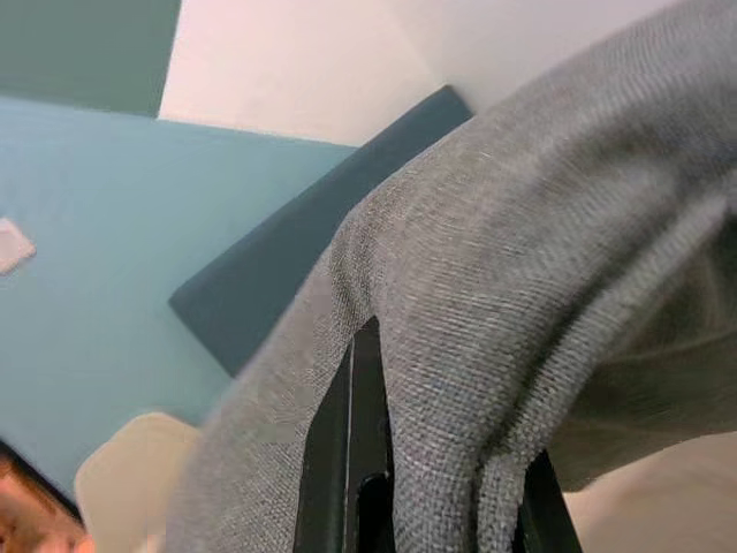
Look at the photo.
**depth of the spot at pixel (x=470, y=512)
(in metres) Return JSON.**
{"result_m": 0.062}

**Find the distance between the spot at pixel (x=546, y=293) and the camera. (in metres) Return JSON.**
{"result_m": 0.068}

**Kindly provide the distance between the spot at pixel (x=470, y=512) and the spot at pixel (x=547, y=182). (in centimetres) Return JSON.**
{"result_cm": 5.2}

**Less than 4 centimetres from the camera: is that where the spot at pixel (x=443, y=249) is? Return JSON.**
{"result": false}

